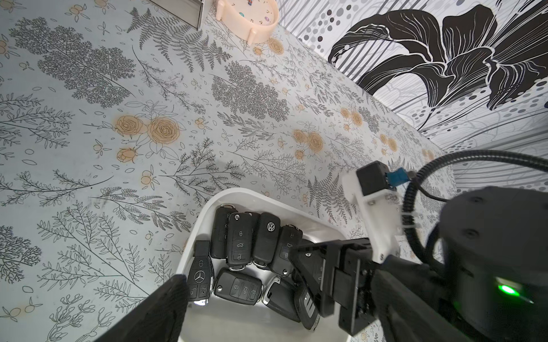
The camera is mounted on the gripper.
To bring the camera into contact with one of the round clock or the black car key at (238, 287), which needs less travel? the black car key
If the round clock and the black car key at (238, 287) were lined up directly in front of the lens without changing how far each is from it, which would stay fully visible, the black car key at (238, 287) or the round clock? the black car key
